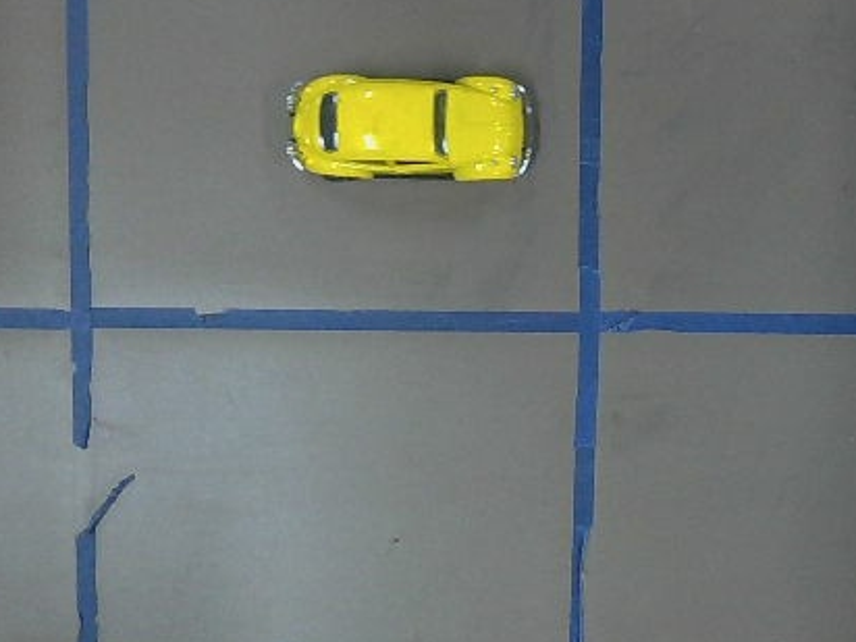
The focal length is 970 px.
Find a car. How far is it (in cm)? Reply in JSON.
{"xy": [358, 129], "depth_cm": 43.2}
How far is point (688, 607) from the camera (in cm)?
48.6
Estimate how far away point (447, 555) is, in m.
0.481
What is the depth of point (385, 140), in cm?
43.3
